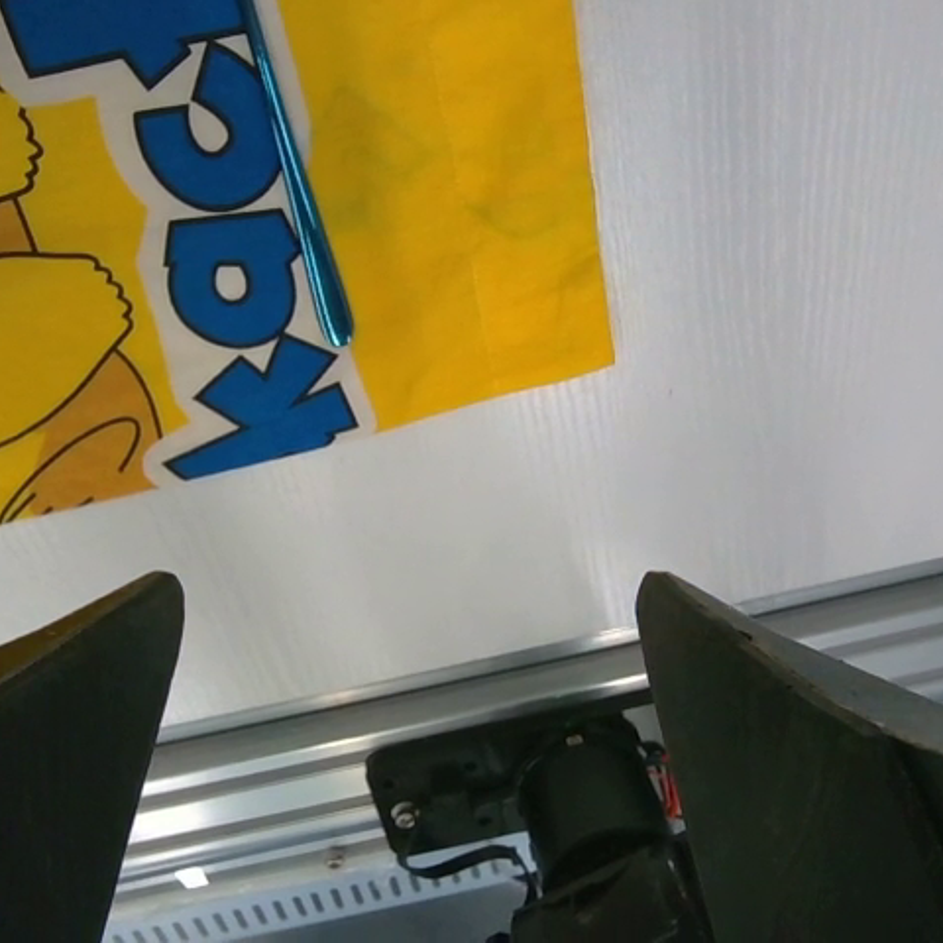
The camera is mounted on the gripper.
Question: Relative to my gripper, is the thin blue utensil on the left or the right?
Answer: left

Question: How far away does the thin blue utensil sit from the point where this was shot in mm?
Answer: 264 mm

